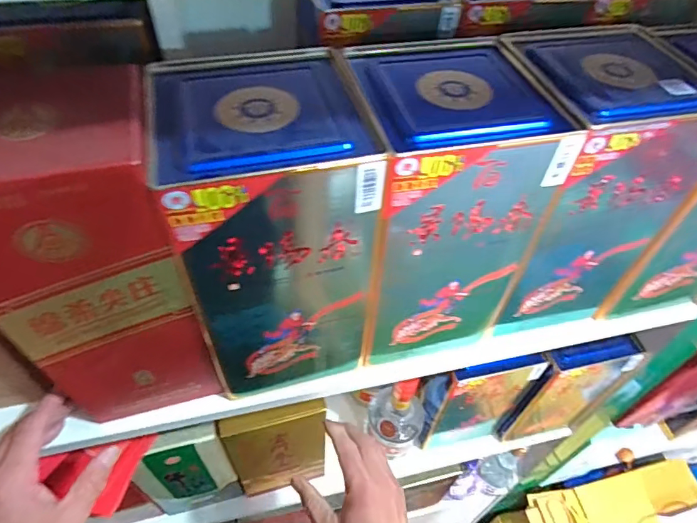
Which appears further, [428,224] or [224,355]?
[224,355]

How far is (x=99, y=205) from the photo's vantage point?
0.851ft

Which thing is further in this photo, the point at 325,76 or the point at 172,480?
the point at 172,480

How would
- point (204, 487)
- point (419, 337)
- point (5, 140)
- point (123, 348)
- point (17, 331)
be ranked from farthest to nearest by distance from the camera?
point (204, 487) → point (419, 337) → point (123, 348) → point (17, 331) → point (5, 140)

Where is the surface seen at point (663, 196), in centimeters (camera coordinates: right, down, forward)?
(26.6, -5.5, 39.4)

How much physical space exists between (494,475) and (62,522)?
97.1cm

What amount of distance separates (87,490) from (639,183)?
0.519 metres

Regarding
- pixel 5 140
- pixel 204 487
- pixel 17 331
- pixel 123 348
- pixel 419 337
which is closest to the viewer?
pixel 5 140

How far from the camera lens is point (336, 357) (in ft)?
1.796

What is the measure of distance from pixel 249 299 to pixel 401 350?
20.1 cm

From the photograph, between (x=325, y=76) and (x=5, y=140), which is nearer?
(x=5, y=140)

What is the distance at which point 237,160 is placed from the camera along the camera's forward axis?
275 millimetres

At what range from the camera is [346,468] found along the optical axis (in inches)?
18.45

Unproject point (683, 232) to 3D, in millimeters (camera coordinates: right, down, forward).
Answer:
(319, -27, 444)

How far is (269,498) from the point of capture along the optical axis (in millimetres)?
797

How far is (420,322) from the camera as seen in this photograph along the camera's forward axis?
443 millimetres

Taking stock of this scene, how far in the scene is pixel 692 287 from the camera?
1.768ft

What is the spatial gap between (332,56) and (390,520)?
0.422m

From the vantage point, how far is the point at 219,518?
78.1 cm

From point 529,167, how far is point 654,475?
1.205 metres

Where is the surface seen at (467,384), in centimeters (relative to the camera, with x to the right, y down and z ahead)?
(16.2, 16.7, 63.3)

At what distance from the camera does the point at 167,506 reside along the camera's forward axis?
2.293 feet

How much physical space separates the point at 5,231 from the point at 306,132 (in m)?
0.177
